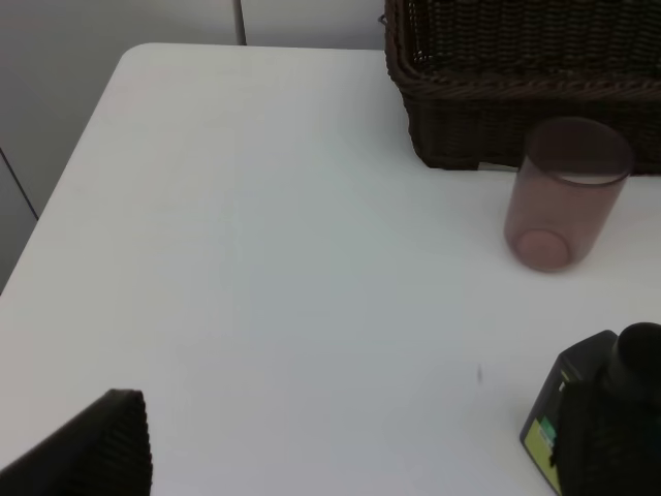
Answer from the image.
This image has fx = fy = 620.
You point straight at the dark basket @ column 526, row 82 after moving 0.134 m right and 0.011 m up.
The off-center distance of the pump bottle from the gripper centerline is 0.116 m right.
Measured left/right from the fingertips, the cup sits 0.140 m right.
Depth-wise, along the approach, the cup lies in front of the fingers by 0.273 m.
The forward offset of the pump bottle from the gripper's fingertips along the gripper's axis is 0.152 m.
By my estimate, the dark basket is 0.450 m from the camera.
